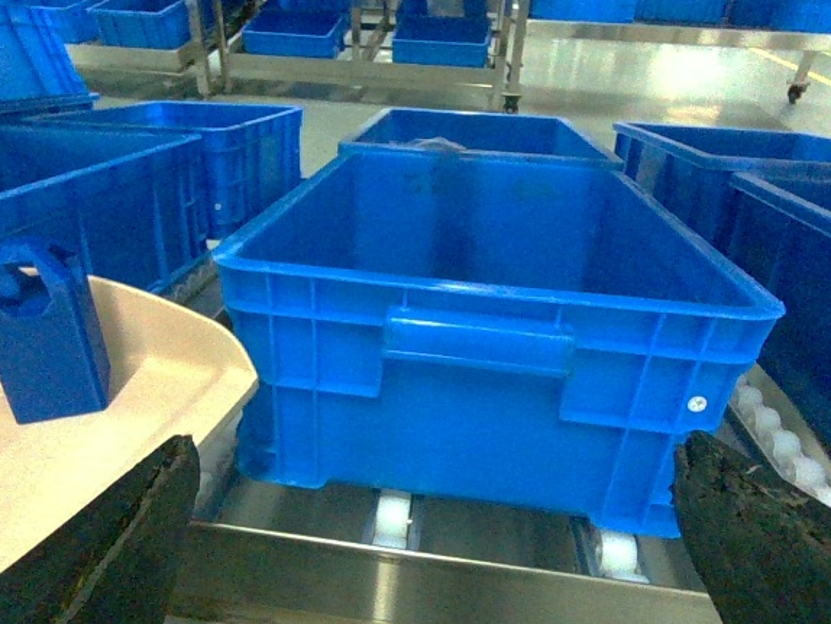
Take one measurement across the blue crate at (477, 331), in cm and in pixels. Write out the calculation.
Physical size ~ 29.7 cm
Opposite edges: (223, 295), (745, 369)
Size in pixels = sqrt((745 - 223)**2 + (369 - 295)**2) = 527 px
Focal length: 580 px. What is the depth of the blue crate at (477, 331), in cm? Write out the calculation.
Depth = focal length * physical size / size in pixels = 580 * 29.7 / 527 = 32.7 cm
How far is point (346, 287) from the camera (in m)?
0.326
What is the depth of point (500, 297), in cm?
31.1
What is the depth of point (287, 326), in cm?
34.5
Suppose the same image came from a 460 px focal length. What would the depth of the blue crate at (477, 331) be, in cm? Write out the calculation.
Depth = focal length * physical size / size in pixels = 460 * 29.7 / 527 = 25.9 cm
